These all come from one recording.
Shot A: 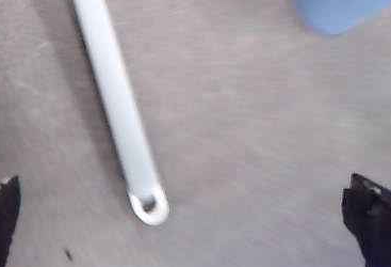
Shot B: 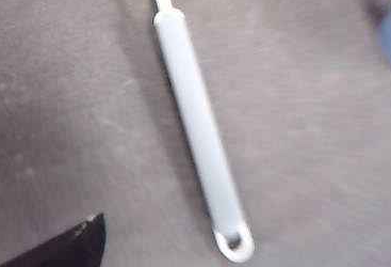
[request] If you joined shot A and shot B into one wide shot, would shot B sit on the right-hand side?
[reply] No.
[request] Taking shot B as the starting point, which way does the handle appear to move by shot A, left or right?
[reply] Left.
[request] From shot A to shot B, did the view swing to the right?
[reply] No.
